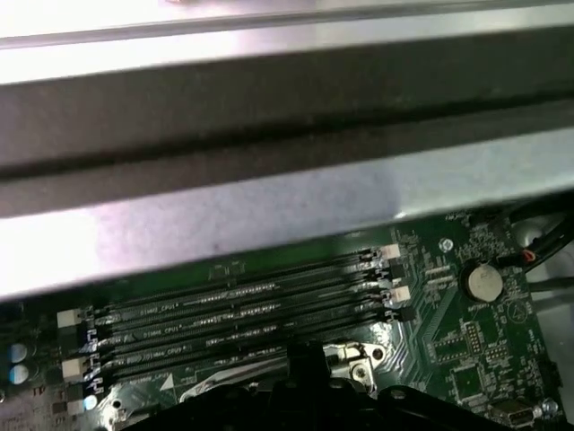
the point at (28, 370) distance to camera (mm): 153
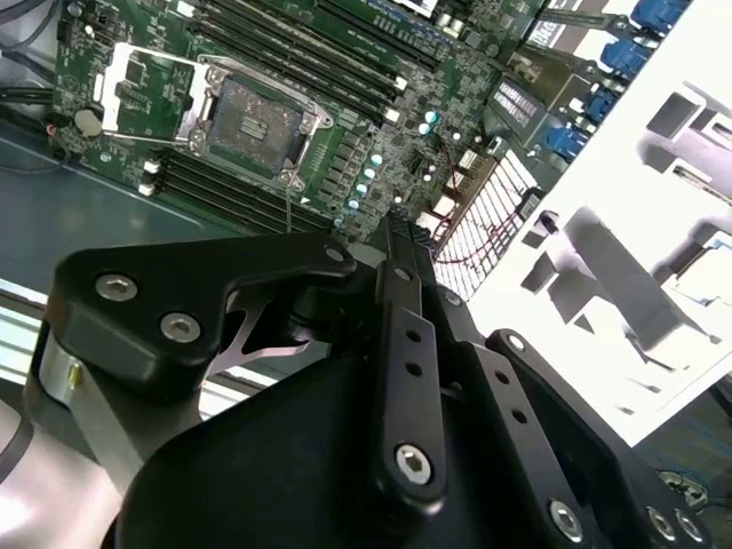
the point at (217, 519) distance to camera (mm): 52
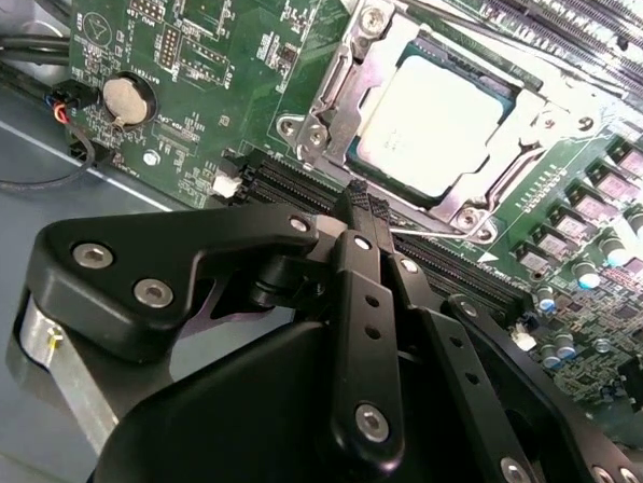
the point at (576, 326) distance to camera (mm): 197
